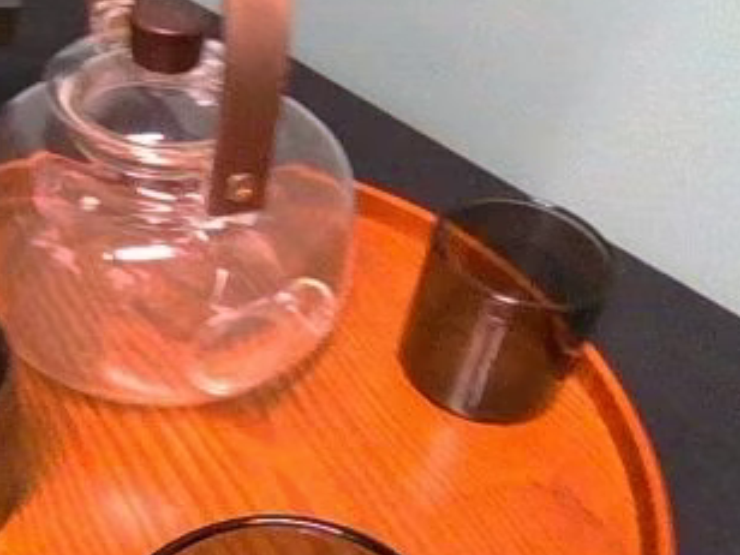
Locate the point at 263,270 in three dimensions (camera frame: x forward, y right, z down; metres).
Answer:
(0.309, -0.035, -0.002)

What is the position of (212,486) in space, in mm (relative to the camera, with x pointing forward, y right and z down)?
(312, -53, 71)

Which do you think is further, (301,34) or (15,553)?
(301,34)

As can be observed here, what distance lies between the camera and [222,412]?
341mm

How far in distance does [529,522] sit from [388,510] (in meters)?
0.049

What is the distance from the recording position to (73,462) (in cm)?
30.8

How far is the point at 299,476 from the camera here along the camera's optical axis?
323 millimetres

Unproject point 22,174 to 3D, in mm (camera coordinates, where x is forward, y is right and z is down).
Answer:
(309, -115, -35)

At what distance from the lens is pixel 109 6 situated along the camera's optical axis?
35.1cm

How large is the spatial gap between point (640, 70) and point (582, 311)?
0.173m

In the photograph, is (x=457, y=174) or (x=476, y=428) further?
(x=457, y=174)

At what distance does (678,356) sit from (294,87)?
0.883 feet

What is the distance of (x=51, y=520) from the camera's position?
0.942ft

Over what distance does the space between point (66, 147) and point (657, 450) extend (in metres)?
0.244

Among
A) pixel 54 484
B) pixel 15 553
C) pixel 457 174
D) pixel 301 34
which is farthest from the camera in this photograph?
pixel 301 34

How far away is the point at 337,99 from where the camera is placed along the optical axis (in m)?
0.560

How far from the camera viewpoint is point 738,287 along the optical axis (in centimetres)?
46.4

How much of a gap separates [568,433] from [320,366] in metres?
0.097

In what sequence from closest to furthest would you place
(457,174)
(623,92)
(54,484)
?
(54,484) → (623,92) → (457,174)

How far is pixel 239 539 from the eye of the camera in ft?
0.586

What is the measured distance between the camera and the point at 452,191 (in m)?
0.505

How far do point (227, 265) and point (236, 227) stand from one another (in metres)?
0.013

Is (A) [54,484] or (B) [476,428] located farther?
(B) [476,428]
